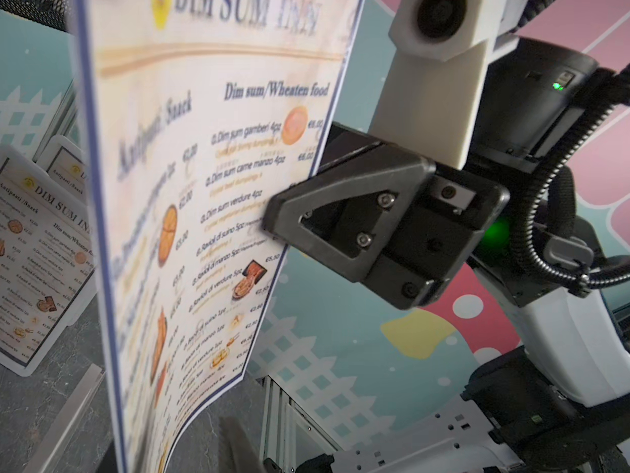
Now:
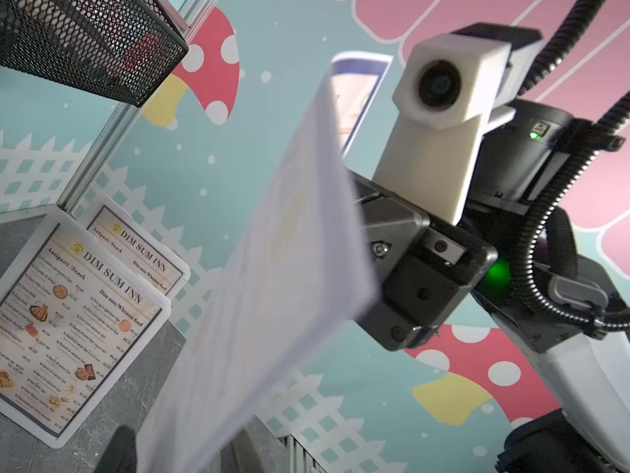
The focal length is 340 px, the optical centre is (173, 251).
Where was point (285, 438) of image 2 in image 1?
[263, 379]
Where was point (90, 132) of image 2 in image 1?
[58, 84]
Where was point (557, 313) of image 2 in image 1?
moved
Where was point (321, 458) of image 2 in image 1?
[296, 395]
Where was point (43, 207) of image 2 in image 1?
hidden
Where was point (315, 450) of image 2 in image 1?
[291, 389]
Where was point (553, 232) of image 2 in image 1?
moved
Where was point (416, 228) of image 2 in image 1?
moved
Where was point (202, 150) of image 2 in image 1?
hidden
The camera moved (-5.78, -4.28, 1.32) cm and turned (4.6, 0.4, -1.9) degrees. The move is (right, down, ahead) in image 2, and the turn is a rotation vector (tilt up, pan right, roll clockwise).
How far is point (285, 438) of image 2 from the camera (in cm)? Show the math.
Same point in image 1: (263, 379)
Lens distortion: small, but non-square pixels can throw off triangulation
Depth by eye ~ 77.9 cm
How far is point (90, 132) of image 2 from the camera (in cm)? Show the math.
Same point in image 1: (58, 84)
Lens distortion: small, but non-square pixels can throw off triangulation
Depth by eye ~ 71.5 cm
